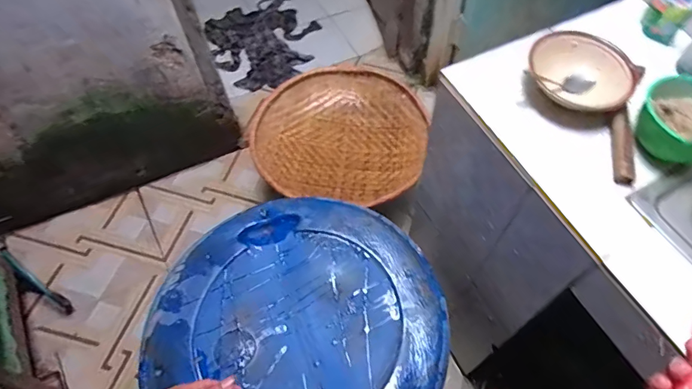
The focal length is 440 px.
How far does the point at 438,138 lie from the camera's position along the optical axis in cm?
84.8

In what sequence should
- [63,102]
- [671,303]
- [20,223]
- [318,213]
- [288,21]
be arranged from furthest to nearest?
[288,21] > [20,223] > [63,102] > [318,213] > [671,303]

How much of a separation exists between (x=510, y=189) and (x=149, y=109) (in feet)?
3.747

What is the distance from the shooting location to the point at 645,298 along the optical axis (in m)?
0.548

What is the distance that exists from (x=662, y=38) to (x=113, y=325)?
5.216 feet

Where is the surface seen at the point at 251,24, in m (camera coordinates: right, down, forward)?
(-0.419, -0.779, 2.067)

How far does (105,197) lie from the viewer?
5.212 feet

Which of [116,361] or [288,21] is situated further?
[288,21]

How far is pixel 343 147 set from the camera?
4.808 feet

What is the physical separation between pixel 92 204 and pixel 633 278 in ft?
5.206

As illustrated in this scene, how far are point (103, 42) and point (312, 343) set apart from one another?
3.045ft

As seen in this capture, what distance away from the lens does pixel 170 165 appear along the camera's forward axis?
162.7 centimetres

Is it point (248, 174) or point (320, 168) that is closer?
point (320, 168)

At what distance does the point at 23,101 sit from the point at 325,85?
0.821 metres

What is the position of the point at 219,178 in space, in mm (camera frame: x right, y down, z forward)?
(-451, -58, 1673)

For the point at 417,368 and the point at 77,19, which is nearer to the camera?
the point at 417,368

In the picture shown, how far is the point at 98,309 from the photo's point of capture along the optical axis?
142.6 centimetres

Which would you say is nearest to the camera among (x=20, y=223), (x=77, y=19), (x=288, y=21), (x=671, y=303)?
(x=671, y=303)

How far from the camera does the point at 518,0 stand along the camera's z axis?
1.635 m

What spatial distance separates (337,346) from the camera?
80.6 cm

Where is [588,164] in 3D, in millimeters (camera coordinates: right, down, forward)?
(377, -47, 641)

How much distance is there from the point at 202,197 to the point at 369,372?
106.0cm

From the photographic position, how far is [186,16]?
1255 mm
